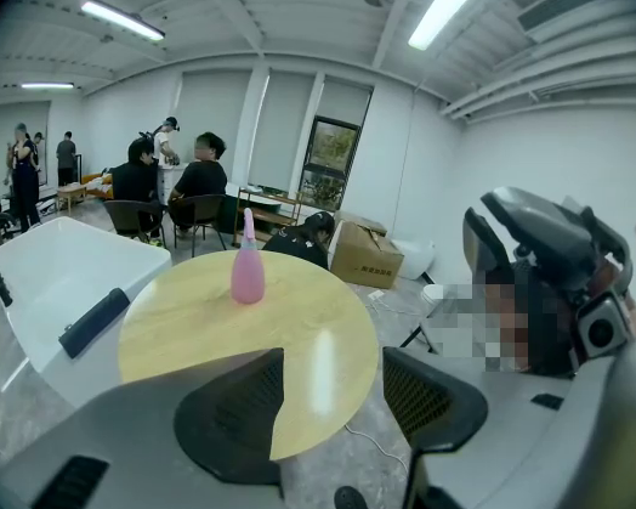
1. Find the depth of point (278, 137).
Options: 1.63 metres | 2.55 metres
2.55 metres
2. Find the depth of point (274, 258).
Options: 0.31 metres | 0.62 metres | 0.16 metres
0.62 metres
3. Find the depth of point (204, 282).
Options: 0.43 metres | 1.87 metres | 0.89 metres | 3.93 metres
0.43 metres
